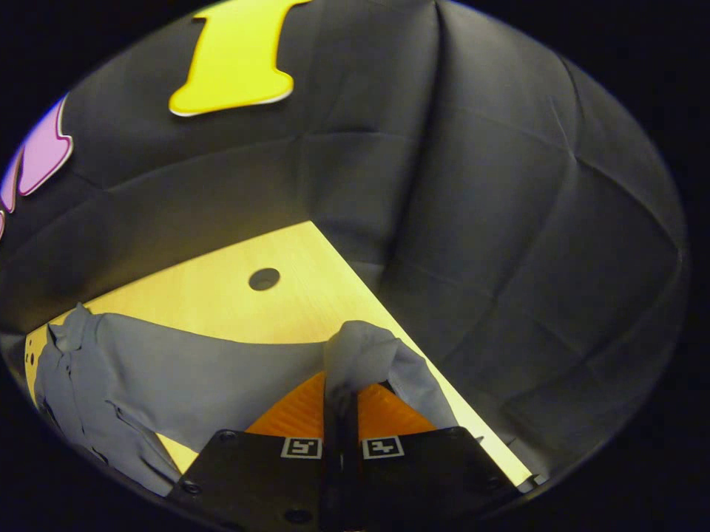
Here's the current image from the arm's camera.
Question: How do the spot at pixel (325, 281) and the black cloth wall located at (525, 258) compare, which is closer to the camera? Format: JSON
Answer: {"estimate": "spot at pixel (325, 281)"}

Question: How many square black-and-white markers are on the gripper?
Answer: There are two square markers on the gripper.

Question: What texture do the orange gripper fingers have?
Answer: Ridged, with raised lines

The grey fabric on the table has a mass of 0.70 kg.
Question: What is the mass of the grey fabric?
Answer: The grey fabric has a mass of 0.70 kg.

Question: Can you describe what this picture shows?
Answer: A gripper with orange fingers is at a piece of grey fabric on a light wooden table, with black cloth hanging behind it and bright cut-out shapes on the cloth.

